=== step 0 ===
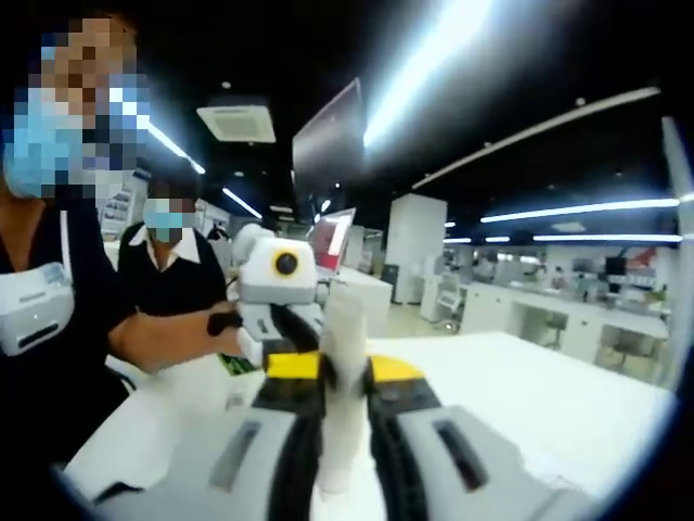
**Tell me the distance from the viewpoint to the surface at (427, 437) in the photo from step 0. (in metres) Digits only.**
0.05

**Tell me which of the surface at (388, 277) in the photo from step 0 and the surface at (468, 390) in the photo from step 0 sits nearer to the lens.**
surface at (468, 390) in the photo from step 0

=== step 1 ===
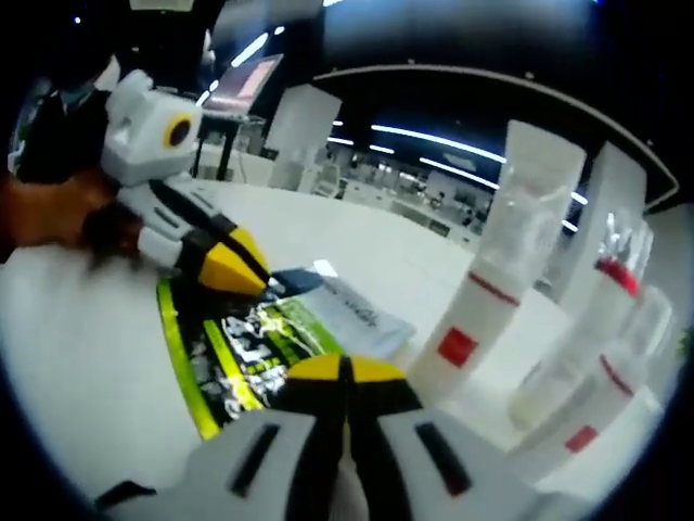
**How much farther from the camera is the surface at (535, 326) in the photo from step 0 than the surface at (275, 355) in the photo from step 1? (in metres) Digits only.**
1.96

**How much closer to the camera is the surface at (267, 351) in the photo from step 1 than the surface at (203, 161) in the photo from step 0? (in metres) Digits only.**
3.75

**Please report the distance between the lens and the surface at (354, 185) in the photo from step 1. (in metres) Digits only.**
3.03

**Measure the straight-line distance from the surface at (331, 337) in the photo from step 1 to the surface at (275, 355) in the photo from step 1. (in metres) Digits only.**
0.05

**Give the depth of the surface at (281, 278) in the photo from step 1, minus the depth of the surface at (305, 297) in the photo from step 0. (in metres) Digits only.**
-0.04

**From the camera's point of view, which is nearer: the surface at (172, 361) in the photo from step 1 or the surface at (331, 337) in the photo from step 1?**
surface at (172, 361) in the photo from step 1

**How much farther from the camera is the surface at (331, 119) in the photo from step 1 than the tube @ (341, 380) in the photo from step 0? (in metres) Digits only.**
4.50

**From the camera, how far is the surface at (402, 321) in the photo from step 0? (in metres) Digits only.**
3.66

